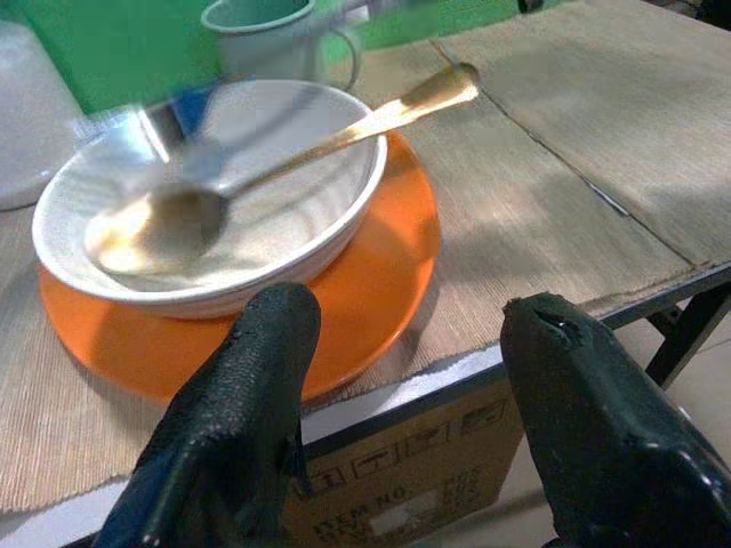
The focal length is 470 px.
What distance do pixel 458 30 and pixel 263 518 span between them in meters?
0.49

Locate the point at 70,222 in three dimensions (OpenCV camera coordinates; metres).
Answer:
(-0.136, -0.023, 0.209)

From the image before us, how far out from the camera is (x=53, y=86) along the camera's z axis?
32.0cm

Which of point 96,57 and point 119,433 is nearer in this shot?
point 119,433

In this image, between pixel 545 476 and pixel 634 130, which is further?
pixel 634 130

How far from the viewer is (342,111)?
0.24 metres

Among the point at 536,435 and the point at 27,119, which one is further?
the point at 27,119

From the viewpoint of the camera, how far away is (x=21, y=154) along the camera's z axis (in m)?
0.31

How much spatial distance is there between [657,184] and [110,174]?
30.3 cm

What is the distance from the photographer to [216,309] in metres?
0.18

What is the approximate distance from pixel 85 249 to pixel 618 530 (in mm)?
221

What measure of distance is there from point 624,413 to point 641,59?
0.42m

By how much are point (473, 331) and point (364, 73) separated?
0.941ft

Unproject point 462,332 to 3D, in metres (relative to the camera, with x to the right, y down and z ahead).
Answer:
(0.043, 0.027, 0.217)

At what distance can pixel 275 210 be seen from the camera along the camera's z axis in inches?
10.01

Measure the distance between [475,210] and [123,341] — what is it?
19.7 cm

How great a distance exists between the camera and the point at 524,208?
0.879 ft

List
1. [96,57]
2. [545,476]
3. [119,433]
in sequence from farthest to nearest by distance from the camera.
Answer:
[96,57], [119,433], [545,476]

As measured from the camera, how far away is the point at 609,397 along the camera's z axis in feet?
0.21

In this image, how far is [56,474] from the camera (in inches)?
7.54

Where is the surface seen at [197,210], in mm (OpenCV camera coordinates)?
(-96, -35, 258)

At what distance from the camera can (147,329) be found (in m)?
0.22

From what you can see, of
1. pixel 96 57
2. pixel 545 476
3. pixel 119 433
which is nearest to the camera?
pixel 545 476
